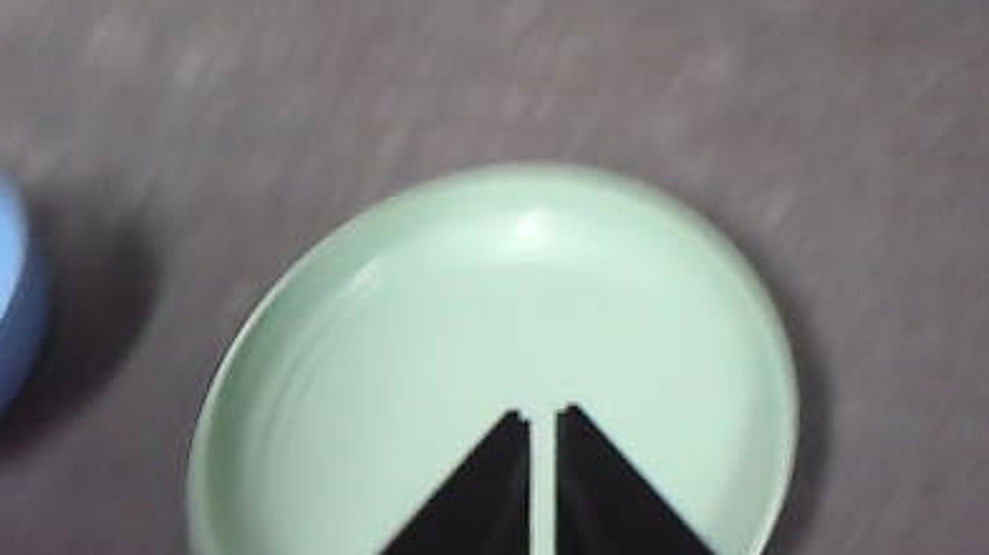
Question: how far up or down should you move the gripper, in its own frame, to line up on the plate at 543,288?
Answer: Down by 4.8in

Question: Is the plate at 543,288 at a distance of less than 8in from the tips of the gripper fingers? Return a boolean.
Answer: False

